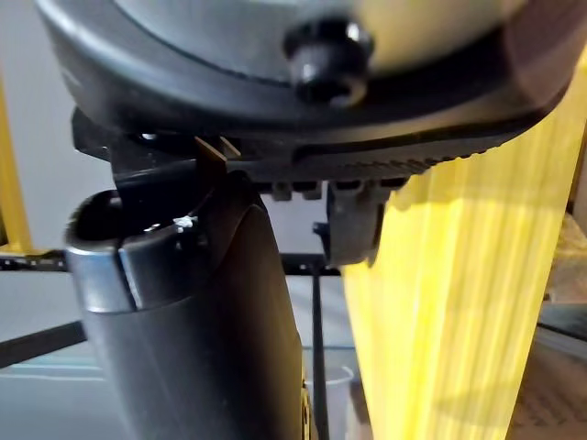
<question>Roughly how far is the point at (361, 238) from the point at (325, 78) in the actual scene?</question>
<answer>Measured point to point, the point at (361, 238) and the point at (325, 78) are 14.9cm apart.</answer>
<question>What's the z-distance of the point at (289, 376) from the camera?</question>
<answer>The point at (289, 376) lies at roughly 8.0cm from the camera.</answer>
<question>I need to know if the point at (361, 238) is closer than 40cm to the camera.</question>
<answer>yes</answer>
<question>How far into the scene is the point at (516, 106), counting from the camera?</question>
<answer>The z-distance from the camera to the point at (516, 106) is 6.0cm.</answer>
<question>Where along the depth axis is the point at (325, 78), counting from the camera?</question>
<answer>From where the picture was taken, the point at (325, 78) is about 5.1cm away.</answer>
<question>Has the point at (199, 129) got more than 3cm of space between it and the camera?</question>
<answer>yes</answer>
